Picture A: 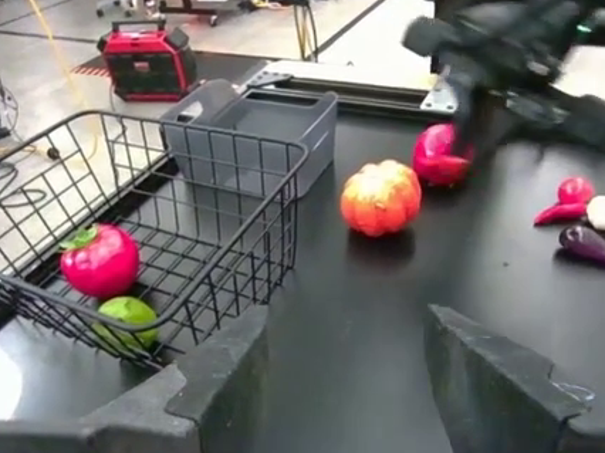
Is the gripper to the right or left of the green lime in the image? right
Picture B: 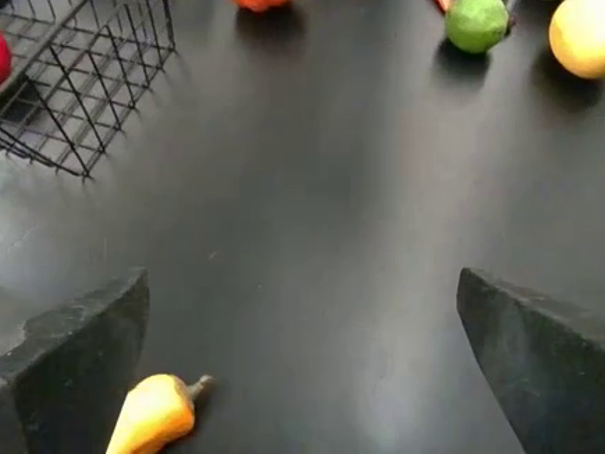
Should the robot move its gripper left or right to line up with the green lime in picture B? right
